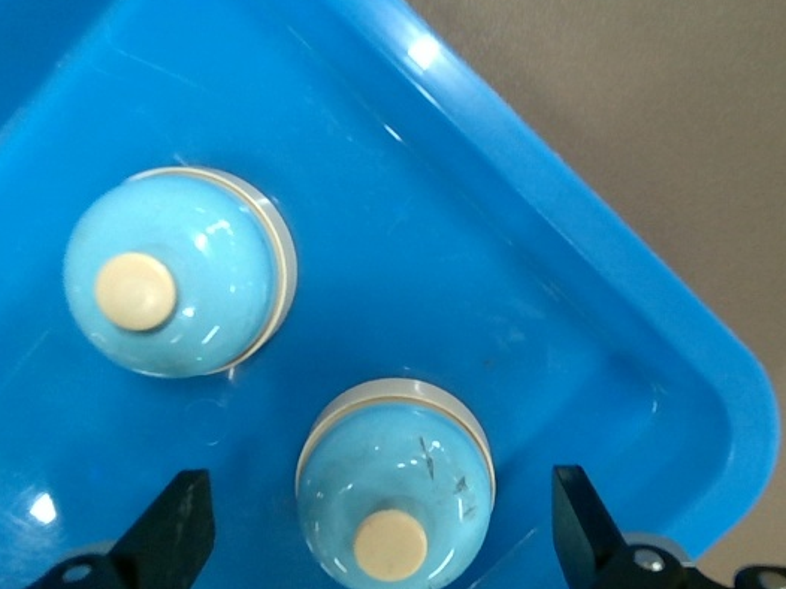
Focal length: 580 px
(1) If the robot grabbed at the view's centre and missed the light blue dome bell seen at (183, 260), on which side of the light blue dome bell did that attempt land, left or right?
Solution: right
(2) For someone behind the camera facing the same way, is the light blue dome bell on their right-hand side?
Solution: no
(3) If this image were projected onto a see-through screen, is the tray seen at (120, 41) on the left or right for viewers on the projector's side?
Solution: left
